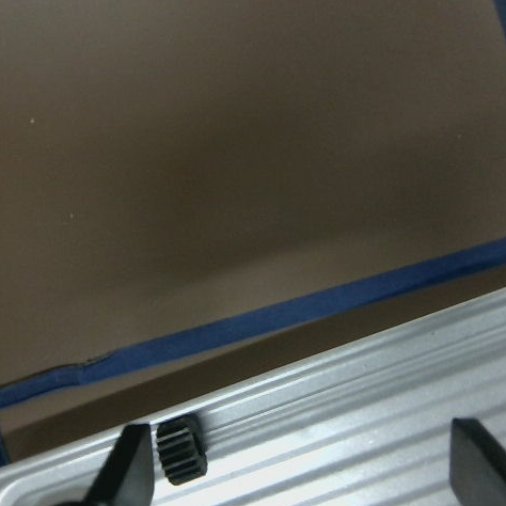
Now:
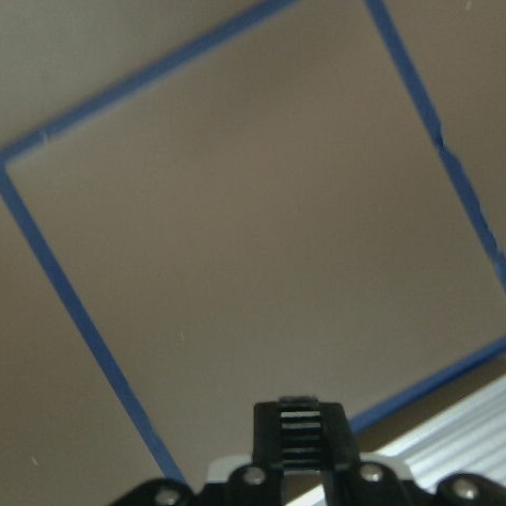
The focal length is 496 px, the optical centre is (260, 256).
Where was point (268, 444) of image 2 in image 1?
on the gripper
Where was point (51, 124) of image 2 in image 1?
out of view
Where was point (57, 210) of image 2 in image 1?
out of view
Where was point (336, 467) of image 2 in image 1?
on the gripper
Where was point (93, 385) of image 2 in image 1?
out of view
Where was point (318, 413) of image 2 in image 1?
on the gripper
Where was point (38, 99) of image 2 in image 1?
out of view
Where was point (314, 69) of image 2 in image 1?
out of view
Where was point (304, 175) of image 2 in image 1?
out of view
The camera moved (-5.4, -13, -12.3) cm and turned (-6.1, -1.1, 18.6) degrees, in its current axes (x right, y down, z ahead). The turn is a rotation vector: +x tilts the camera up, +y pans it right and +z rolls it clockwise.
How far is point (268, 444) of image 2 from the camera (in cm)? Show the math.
In image 1: it moves with the camera, so can't triangulate
Estimated depth ≈ 13.1 cm
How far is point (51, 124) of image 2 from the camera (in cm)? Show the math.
In image 1: out of view, so can't triangulate
Estimated depth ≈ 29.9 cm
